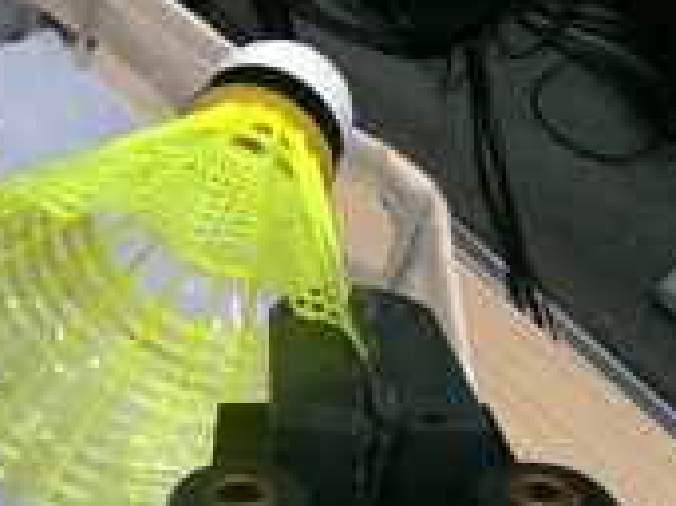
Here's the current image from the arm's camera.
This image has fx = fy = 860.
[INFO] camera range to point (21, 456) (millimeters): 135
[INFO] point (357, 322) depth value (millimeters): 110
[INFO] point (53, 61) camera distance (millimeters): 474
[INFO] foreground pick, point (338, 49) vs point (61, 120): point (61, 120)
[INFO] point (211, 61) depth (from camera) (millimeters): 196
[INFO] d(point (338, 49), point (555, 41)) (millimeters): 463
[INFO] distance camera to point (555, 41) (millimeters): 1769
